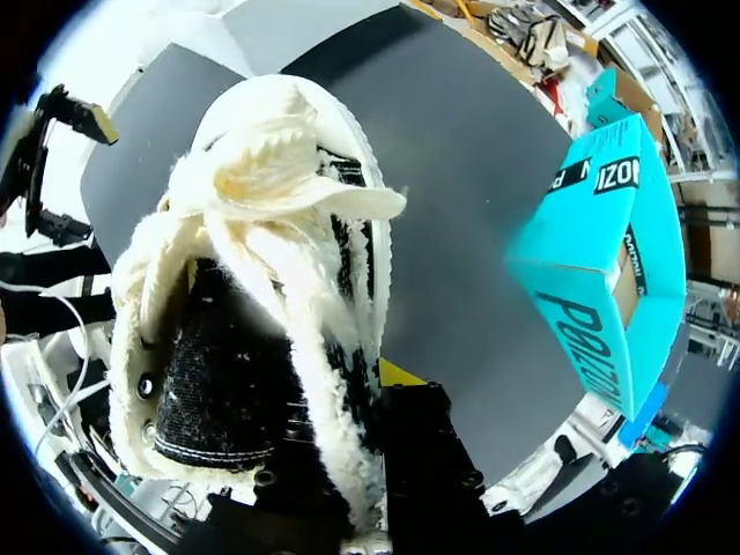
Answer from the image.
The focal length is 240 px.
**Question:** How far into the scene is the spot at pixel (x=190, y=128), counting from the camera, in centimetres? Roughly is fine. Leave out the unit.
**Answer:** 23

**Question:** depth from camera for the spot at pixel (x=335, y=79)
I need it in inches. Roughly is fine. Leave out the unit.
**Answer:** 9

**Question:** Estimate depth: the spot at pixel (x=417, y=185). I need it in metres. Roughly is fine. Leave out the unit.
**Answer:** 0.26

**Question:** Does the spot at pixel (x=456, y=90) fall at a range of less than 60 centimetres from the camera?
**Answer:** yes

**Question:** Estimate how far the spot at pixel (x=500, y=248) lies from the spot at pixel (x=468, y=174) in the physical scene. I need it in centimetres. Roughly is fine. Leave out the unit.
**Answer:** 10

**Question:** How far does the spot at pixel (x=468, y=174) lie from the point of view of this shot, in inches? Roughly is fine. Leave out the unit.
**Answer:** 10

